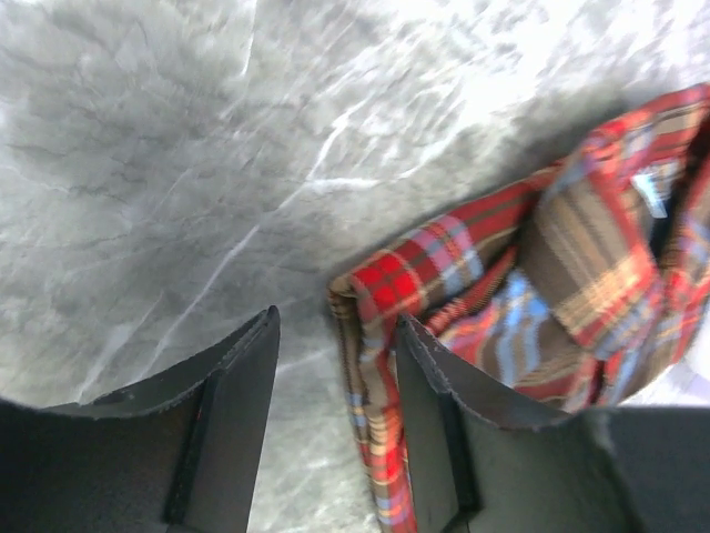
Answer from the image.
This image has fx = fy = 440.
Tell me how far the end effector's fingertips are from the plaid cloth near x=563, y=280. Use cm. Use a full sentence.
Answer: The straight-line distance between the gripper tips and the plaid cloth near x=563, y=280 is 9.5cm.
